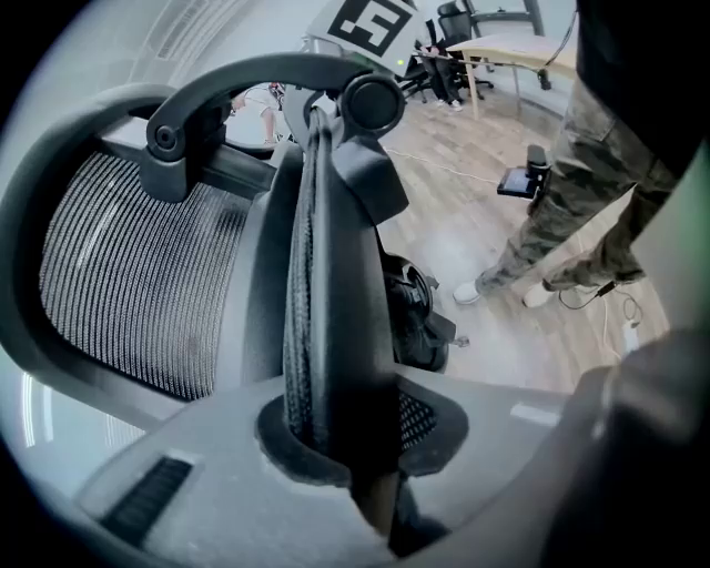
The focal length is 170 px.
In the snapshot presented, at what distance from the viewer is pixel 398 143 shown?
1.512 meters

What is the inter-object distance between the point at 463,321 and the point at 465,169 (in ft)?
3.754

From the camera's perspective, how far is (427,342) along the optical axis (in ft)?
1.370

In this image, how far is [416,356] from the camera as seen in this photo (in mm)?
424

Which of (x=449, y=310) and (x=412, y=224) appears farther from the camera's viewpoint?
(x=412, y=224)

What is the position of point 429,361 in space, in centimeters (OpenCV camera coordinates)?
(21.7, 23.1, 44.8)

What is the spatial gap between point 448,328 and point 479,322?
0.469 metres

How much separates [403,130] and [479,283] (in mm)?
1976

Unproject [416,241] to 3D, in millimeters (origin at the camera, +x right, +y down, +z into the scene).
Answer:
(422, -297, 1124)

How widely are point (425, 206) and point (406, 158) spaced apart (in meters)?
0.700

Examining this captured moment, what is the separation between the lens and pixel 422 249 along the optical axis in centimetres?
108.6

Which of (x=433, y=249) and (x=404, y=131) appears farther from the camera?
(x=404, y=131)

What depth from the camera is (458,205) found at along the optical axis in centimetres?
99.8

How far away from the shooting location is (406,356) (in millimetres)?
411

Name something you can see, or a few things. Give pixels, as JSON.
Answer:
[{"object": "chair", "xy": [332, 277]}]

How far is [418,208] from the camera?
3.874ft

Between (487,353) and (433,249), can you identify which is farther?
(433,249)

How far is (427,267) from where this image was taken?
3.386ft
